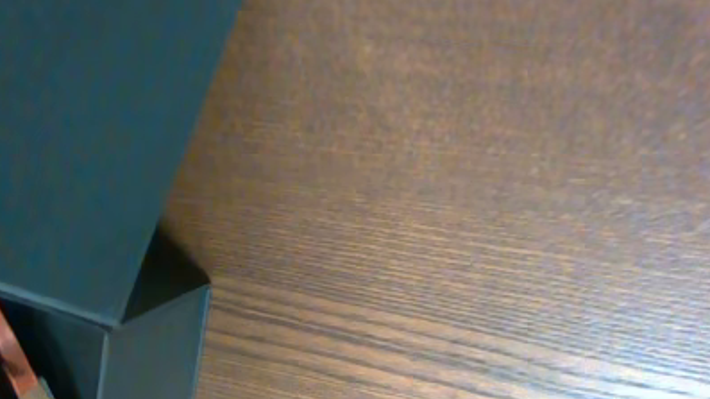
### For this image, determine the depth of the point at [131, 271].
about 19.9 centimeters

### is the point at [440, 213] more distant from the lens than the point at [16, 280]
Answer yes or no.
yes

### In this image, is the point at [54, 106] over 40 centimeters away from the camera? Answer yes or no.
no

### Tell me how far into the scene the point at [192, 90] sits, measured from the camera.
about 22.2 centimeters

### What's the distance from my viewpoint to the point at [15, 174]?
about 21.6 centimeters

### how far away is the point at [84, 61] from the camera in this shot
about 23.1 centimeters

